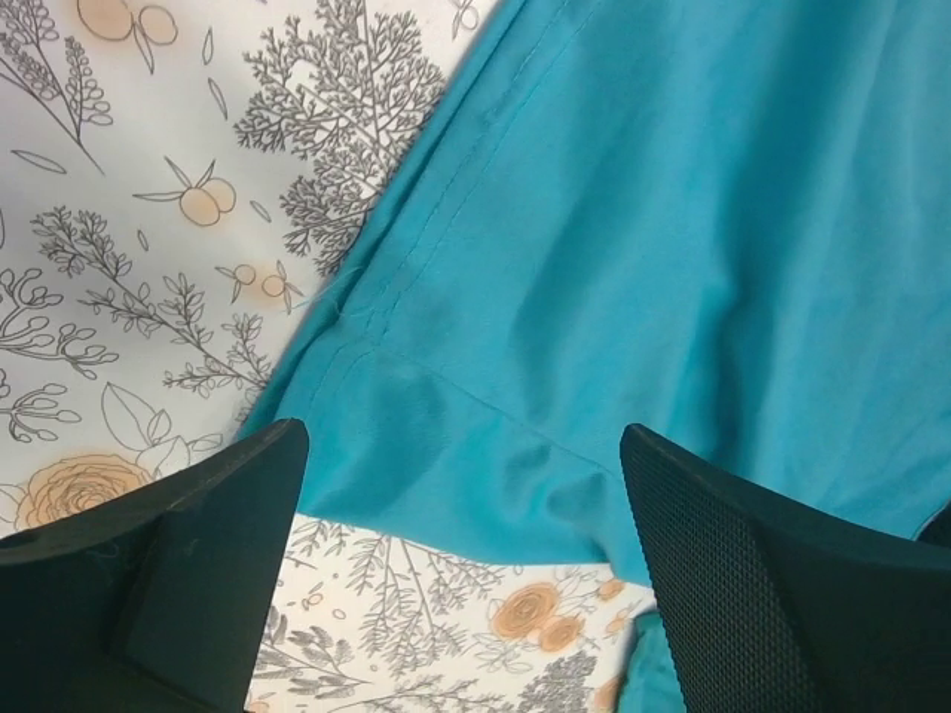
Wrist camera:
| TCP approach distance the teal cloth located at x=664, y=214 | 0.096 m |
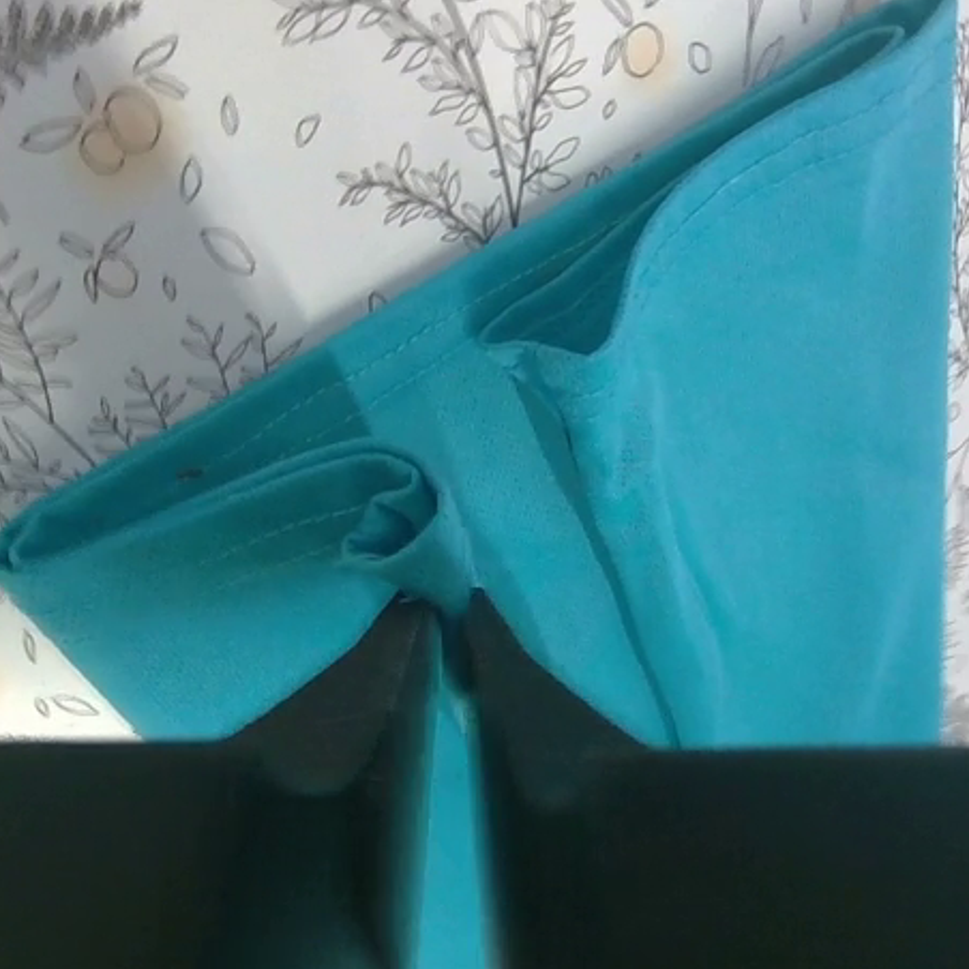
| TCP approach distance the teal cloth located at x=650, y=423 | 0.052 m |
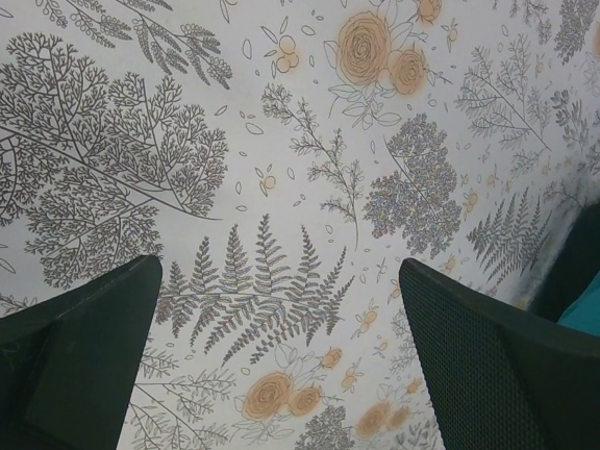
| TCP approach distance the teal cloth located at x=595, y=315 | 0.103 m |
